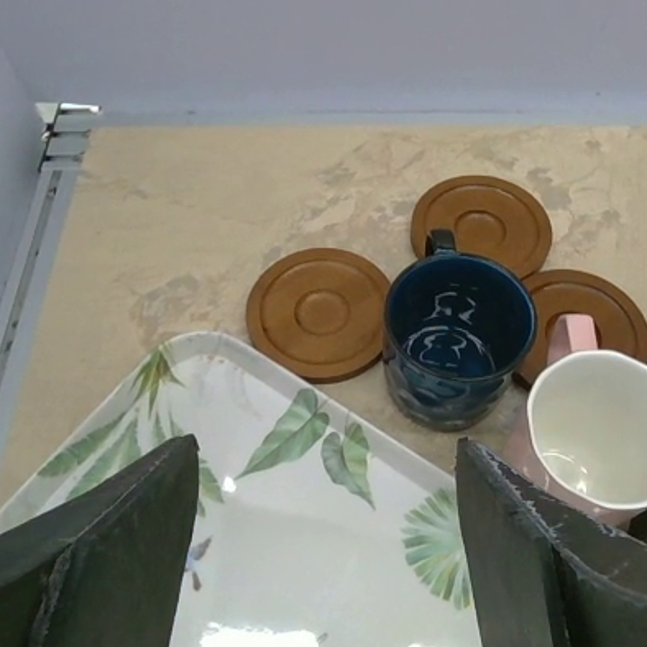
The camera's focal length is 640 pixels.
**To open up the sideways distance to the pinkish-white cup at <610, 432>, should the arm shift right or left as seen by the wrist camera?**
Left

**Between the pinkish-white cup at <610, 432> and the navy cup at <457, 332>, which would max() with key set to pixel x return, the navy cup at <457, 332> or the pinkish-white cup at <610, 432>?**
The pinkish-white cup

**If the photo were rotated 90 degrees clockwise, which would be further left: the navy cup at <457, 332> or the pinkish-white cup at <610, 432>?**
The pinkish-white cup

